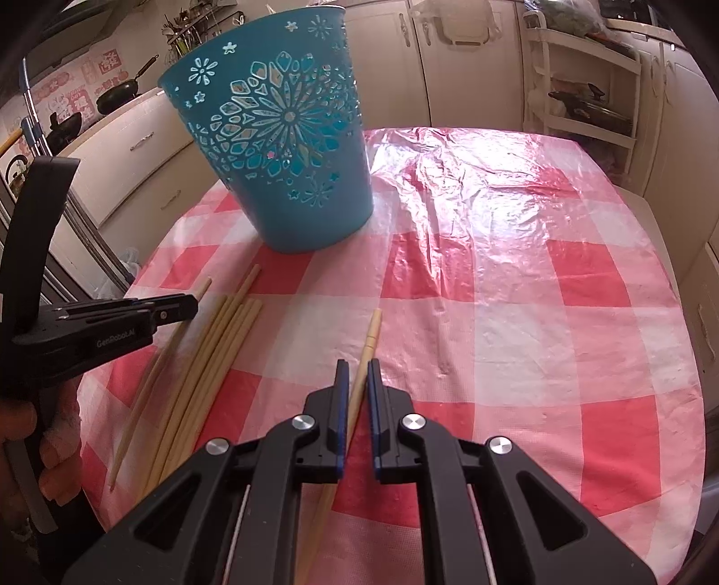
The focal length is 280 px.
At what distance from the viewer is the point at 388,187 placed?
23.2 cm

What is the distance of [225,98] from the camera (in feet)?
0.332

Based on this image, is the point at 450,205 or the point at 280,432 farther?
the point at 450,205

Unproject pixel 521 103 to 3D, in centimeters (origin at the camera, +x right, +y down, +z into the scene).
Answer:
(59.0, -69.9, 70.8)

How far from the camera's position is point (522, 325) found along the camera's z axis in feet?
0.411

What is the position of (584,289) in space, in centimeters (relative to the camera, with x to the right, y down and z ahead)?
(13.5, -0.3, 12.6)

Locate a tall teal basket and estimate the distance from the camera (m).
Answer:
[287,148], 0.134 m

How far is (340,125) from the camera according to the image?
0.464 ft

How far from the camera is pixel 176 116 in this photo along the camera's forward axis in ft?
2.956

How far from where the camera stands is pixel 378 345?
0.139 metres

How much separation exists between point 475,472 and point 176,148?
1.484m

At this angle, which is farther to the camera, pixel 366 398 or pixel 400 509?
pixel 366 398

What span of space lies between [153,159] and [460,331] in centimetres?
135.2

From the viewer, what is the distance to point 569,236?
15.3 centimetres

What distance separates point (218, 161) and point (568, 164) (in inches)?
12.67

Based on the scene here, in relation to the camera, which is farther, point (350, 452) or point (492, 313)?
point (492, 313)

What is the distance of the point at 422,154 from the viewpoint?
0.262 m

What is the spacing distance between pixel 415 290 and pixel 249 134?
0.127m
